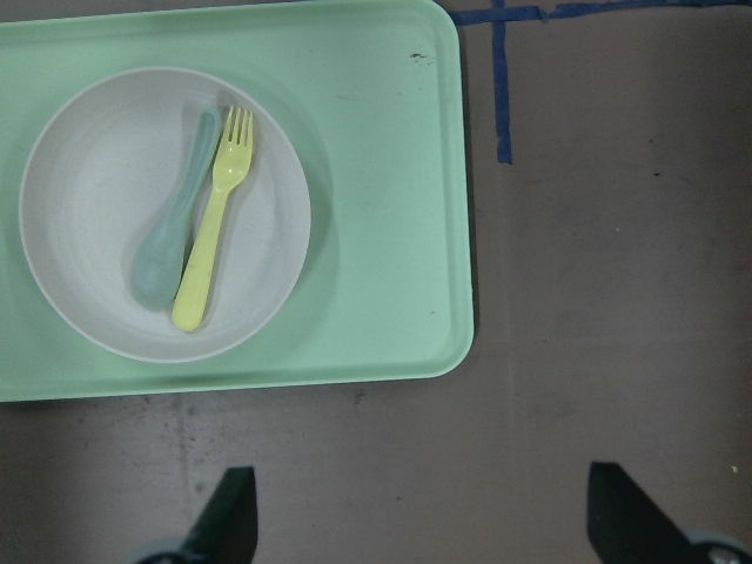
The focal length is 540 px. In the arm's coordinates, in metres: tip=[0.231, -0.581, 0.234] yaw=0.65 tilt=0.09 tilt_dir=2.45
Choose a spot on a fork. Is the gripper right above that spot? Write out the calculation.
Fork: at (230, 169)
Where the gripper would land: (403, 361)
Offset right in the picture ≈ -0.116 m
Offset up in the picture ≈ 0.135 m
Picture right, in the arm's axes = (cos(yaw), sin(yaw)) = (cos(0.65), sin(0.65)) = (0.796, 0.605)
Picture up, in the arm's axes = (-sin(yaw), cos(yaw)) = (-0.605, 0.796)
Move = offset right × picture right + offset up × picture up = -0.116 × (0.796, 0.605) + 0.135 × (-0.605, 0.796) = (-0.174, 0.037) m
New position = tip + move = (0.231, -0.581) + (-0.174, 0.037) = (0.057, -0.544) m
Length of the move = √((-0.174)² + 0.037²) = 0.178 m
Lined up (within 0.02 m)? 0.178 ≥ 0.02, so no
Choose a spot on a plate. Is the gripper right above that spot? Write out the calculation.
Plate: at (108, 158)
Where the gripper would land: (403, 361)
Offset right in the picture ≈ -0.202 m
Offset up in the picture ≈ 0.146 m
Picture right, in the arm's axes = (cos(yaw), sin(yaw)) = (cos(0.65), sin(0.65)) = (0.796, 0.605)
Picture up, in the arm's axes = (-sin(yaw), cos(yaw)) = (-0.605, 0.796)
Move = offset right × picture right + offset up × picture up = -0.202 × (0.796, 0.605) + 0.146 × (-0.605, 0.796) = (-0.249, -0.006) m
New position = tip + move = (0.231, -0.581) + (-0.249, -0.006) = (-0.018, -0.587) m
Length of the move = √((-0.249)² + (-0.006)²) = 0.249 m
Lined up (within 0.02 m)? 0.249 ≥ 0.02, so no
